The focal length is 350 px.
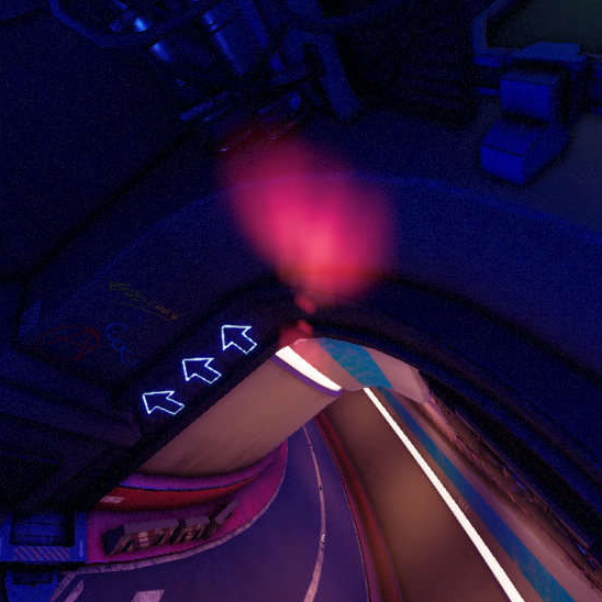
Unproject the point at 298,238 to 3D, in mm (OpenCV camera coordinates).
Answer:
(-52, -1237, 7176)

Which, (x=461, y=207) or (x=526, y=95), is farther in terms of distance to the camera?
(x=461, y=207)

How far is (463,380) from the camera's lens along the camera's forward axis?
720cm

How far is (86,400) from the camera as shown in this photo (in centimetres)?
846

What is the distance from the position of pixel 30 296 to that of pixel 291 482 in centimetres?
2344

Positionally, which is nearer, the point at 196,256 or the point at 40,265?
the point at 196,256

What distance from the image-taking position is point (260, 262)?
817 cm

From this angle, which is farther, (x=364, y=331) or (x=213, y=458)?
(x=213, y=458)

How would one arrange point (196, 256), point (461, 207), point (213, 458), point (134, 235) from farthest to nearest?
point (213, 458) → point (196, 256) → point (134, 235) → point (461, 207)

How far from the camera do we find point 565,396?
4463mm

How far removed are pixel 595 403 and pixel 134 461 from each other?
1129cm

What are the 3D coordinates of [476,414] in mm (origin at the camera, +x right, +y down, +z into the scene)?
(3715, 2422, 7292)

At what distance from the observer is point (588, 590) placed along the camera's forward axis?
11737 mm

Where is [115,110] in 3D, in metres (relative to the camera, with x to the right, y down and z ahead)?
(-4.29, -4.40, 8.45)

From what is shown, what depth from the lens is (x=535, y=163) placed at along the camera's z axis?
334 centimetres

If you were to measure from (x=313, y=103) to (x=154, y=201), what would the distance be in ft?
13.0

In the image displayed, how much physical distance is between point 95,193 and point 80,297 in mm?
3231

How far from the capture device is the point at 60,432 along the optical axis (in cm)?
849

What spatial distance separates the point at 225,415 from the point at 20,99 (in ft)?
34.1

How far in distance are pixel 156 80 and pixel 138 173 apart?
7.12 feet

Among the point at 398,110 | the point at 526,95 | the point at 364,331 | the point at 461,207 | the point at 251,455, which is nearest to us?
the point at 526,95

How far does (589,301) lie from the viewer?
3.47 meters

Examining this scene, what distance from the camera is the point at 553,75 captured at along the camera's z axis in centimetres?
294
